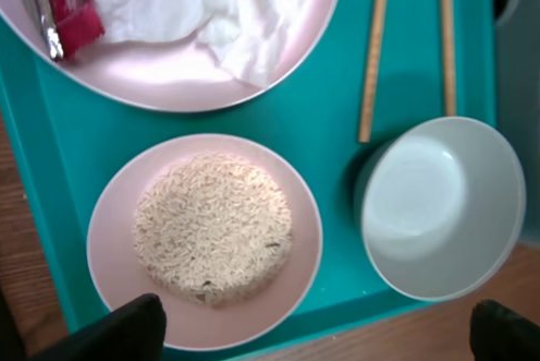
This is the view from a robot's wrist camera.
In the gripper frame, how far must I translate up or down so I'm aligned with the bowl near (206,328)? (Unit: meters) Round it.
Relative to where the jaws point in the wrist view, the bowl near (206,328) is 0.10 m down.
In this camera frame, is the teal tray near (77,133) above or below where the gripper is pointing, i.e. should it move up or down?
In this camera frame, the fingers aim at the teal tray once they move up.
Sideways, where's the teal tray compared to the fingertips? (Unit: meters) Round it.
The lateral shift required before the jaws line up with the teal tray is 0.14 m to the left.
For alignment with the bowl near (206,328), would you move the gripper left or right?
The bowl near (206,328) lies to the gripper's left.
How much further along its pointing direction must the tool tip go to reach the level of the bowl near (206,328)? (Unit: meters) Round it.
Only counting the approach direction, the bowl near (206,328) is forward of the fingertip plane by 0.08 m.
